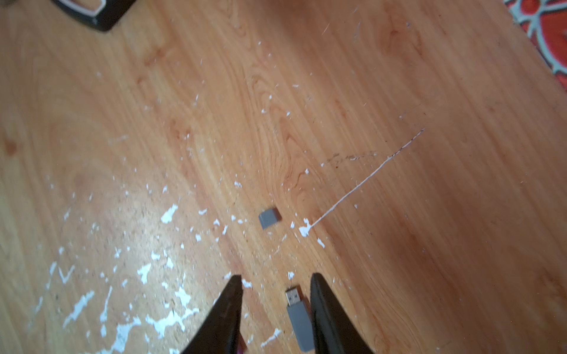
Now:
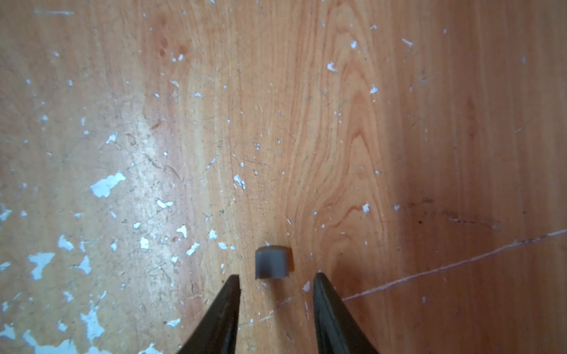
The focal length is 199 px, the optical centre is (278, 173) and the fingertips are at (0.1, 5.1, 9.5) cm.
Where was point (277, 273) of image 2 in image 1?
[274, 224]
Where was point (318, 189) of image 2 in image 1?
[279, 171]
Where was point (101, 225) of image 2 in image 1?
[172, 237]
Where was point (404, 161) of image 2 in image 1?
[316, 140]
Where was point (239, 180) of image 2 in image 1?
[237, 183]
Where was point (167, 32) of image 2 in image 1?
[177, 126]
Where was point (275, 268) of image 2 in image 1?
[272, 222]
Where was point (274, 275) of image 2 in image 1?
[273, 225]
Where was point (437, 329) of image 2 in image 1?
[369, 219]
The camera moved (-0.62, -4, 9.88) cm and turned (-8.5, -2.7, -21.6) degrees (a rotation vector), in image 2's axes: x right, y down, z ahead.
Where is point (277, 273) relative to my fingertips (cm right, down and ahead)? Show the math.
Match in image 1: (274, 224)
Lens distortion: small
With the camera's turn undone = (274, 224) rotated by (8.5, 2.7, 21.6) degrees = (271, 191)
Parallax in y = 191 - 273 = -82 px
Pixels from centre = 191 - 173 = 18 px
Depth = (focal length * move down - pixels from centre * move ahead) / parallax = (199 * (-4) - 18 * 9.88) / (-82) = (-796 - 177.84) / (-82) = -973.84 / (-82) = 11.9 cm
Right of the camera ~ 0.0 cm
Down from the camera ~ 5.6 cm
Offset = (right, down, depth) - fingertips = (0.0, 5.6, 11.9) - (0.1, 5.1, 9.5) = (-0.1, 0.5, 2.4) cm
Between the fingers? no
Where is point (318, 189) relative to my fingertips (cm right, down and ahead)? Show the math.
Match in image 1: (279, 171)
Lens distortion: small
With the camera's turn undone = (279, 171) rotated by (8.5, 2.7, 21.6) degrees = (294, 144)
Parallax in y = 144 - 189 = -45 px
Pixels from centre = 144 - 173 = -29 px
Depth = (focal length * move down - pixels from centre * move ahead) / parallax = (199 * (-4) - (-29) * 9.88) / (-45) = (-796 - (-286.52)) / (-45) = -509.48 / (-45) = 11.3 cm
Right of the camera = (x - centre x) * depth / focal length = (318 - 278) * 11.3 / 199 = 2.3 cm
Down from the camera = (y - centre y) * depth / focal length = (189 - 173) * 11.3 / 199 = 0.9 cm
Offset = (right, down, depth) - fingertips = (2.3, 0.9, 11.3) - (0.1, 5.1, 9.5) = (2.2, -4.2, 1.8) cm
Between the fingers? no
